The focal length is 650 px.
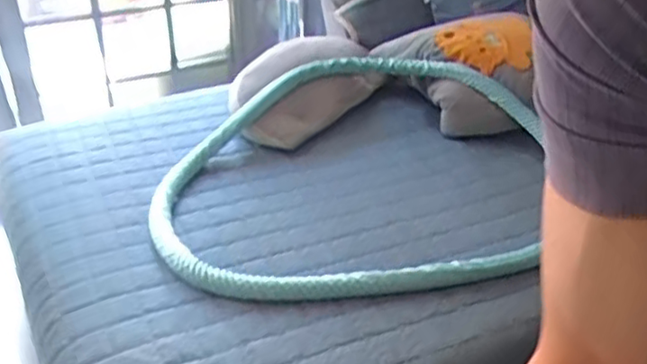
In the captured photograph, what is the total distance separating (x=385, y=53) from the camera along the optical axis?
4.271 feet

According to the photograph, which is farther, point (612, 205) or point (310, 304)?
point (310, 304)

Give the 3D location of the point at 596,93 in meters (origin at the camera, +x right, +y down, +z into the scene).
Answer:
(0.114, -0.037, 0.273)

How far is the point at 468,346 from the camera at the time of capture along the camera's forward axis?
0.830 m

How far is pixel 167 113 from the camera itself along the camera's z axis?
1193mm

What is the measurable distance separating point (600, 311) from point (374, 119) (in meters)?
0.970

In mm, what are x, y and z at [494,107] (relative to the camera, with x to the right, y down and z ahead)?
(318, -138, 1217)

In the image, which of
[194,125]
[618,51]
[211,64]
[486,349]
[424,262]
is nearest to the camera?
[618,51]

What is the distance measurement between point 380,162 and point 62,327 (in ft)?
1.886

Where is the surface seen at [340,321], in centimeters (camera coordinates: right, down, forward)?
(2.1, 17.9, 84.3)

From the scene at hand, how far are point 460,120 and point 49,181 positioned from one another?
71.9cm

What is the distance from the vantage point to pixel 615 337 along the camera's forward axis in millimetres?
314

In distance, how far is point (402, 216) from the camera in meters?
1.021

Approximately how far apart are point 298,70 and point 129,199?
1.283 feet

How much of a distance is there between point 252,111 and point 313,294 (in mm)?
411

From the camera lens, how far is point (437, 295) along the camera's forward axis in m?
0.875

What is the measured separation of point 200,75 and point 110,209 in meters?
0.880

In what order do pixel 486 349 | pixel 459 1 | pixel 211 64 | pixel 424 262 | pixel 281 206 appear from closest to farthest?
pixel 486 349 → pixel 424 262 → pixel 281 206 → pixel 459 1 → pixel 211 64

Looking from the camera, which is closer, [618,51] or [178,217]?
[618,51]

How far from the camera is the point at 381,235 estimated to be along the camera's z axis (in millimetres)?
987

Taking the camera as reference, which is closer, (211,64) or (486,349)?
(486,349)

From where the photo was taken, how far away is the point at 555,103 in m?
0.296

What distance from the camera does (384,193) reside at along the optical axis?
42.04 inches
